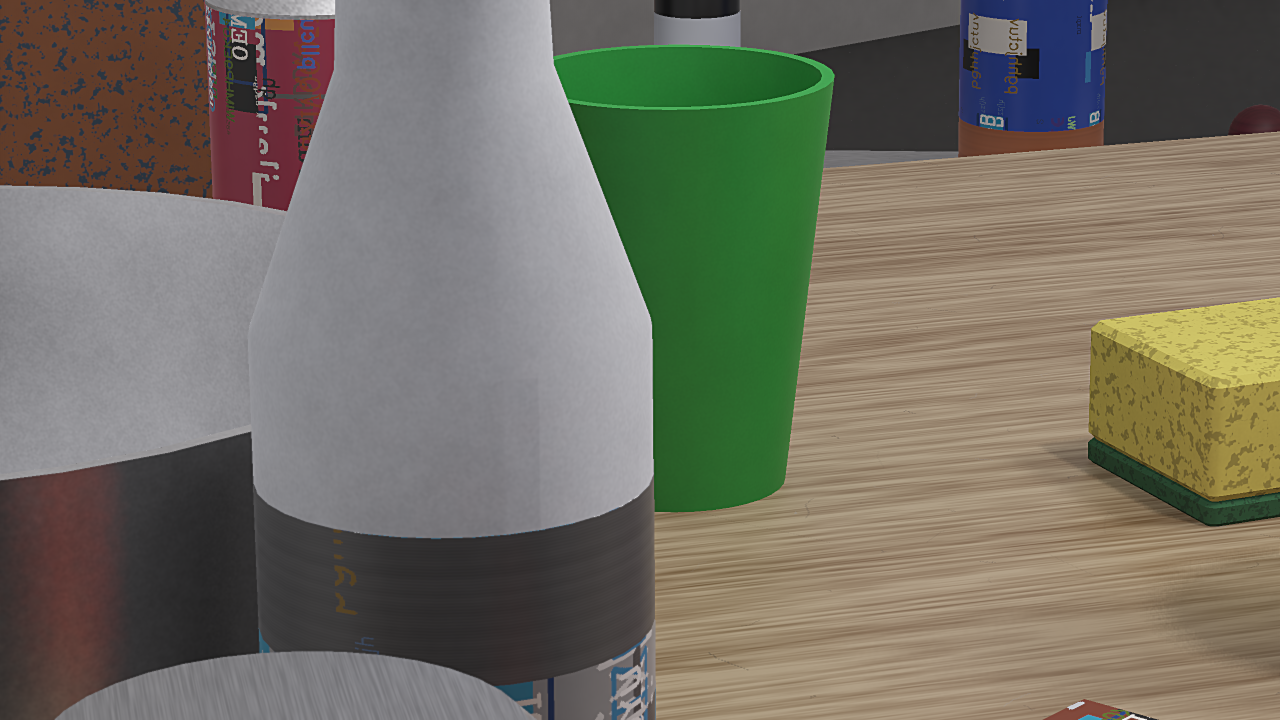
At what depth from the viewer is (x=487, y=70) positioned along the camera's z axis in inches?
20.39

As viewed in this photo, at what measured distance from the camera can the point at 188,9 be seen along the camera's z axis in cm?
375.2

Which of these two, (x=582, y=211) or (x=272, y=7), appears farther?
(x=272, y=7)

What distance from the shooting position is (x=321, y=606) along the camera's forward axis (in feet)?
1.739

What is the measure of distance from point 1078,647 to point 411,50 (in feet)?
1.084

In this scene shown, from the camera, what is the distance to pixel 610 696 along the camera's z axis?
0.539 metres

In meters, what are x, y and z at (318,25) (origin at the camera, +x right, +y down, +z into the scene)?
(-0.073, -0.076, 0.826)

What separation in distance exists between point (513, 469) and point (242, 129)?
13.17 inches

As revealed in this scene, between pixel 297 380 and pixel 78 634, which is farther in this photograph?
pixel 78 634

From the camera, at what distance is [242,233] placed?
0.714 meters

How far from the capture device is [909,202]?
1.198 metres

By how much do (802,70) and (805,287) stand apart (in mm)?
55

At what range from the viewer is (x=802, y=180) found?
877mm

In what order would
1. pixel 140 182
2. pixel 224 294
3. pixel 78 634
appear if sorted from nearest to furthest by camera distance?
pixel 78 634 → pixel 224 294 → pixel 140 182

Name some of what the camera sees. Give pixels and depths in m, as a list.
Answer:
- cup [712,244]: 0.867 m

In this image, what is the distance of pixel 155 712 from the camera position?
1.437 feet

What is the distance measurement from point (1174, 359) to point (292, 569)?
398 millimetres

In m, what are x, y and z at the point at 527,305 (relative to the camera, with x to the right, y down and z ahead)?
(-0.016, -0.008, 0.518)
